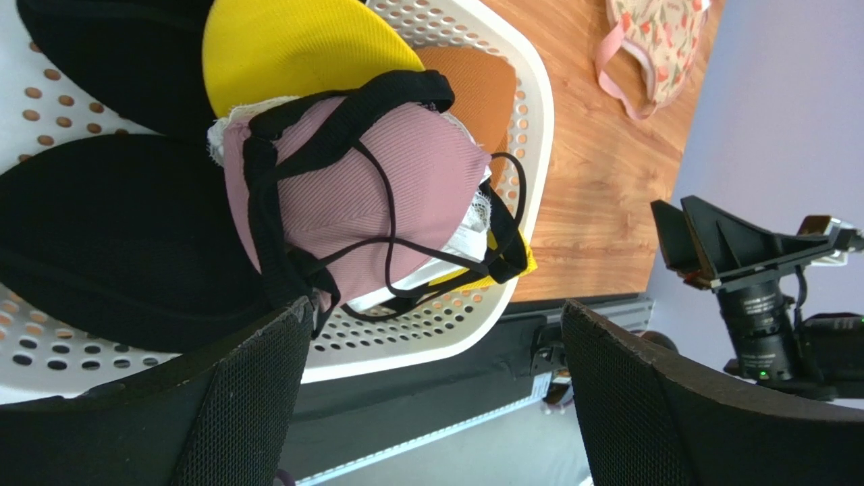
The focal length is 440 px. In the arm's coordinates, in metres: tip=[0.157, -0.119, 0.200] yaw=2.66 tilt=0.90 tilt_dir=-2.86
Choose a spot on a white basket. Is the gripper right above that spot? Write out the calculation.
White basket: at (358, 348)
Where the gripper would land: (298, 236)
Error right in the picture ≈ 0.044 m
Error up in the picture ≈ -0.090 m
Picture right, in the arm's axes = (cos(yaw), sin(yaw)) = (cos(2.66), sin(2.66)) = (-0.886, 0.463)
Picture up, in the arm's axes = (-sin(yaw), cos(yaw)) = (-0.463, -0.886)
Move = error right × picture right + error up × picture up = 0.044 × (-0.886, 0.463) + (-0.090) × (-0.463, -0.886) = (0.003, 0.100) m
New position = tip + move = (0.157, -0.119) + (0.003, 0.100) = (0.160, -0.019) m
Length of the move = √(0.003² + 0.100²) = 0.100 m
Lined up (within 0.02 m)? 0.100 ≥ 0.02, so no
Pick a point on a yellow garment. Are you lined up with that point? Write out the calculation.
Yellow garment: at (289, 48)
Where the gripper would land: (298, 236)
Error right in the picture ≈ 0.014 m, ignoring height (the point only appears left of the landing spot because of the viewpoint)
Error up in the picture ≈ 0.093 m
Picture right, in the arm's axes = (cos(yaw), sin(yaw)) = (cos(2.66), sin(2.66)) = (-0.886, 0.463)
Picture up, in the arm's axes = (-sin(yaw), cos(yaw)) = (-0.463, -0.886)
Move = error right × picture right + error up × picture up = 0.014 × (-0.886, 0.463) + 0.093 × (-0.463, -0.886) = (-0.055, -0.076) m
New position = tip + move = (0.157, -0.119) + (-0.055, -0.076) = (0.102, -0.195) m
Length of the move = √((-0.055)² + (-0.076)²) = 0.094 m
Lined up (within 0.02 m)? 0.094 ≥ 0.02, so no
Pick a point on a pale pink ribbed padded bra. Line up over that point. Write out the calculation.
Pale pink ribbed padded bra: at (334, 210)
Where the gripper would land: (298, 236)
Error right in the picture ≈ 0.015 m
Error up in the picture ≈ 0.015 m
Picture right, in the arm's axes = (cos(yaw), sin(yaw)) = (cos(2.66), sin(2.66)) = (-0.886, 0.463)
Picture up, in the arm's axes = (-sin(yaw), cos(yaw)) = (-0.463, -0.886)
Move = error right × picture right + error up × picture up = 0.015 × (-0.886, 0.463) + 0.015 × (-0.463, -0.886) = (-0.020, -0.006) m
New position = tip + move = (0.157, -0.119) + (-0.020, -0.006) = (0.137, -0.125) m
Length of the move = √((-0.020)² + (-0.006)²) = 0.021 m
Lined up already (within 0.02 m)? 0.021 ≥ 0.02, so no
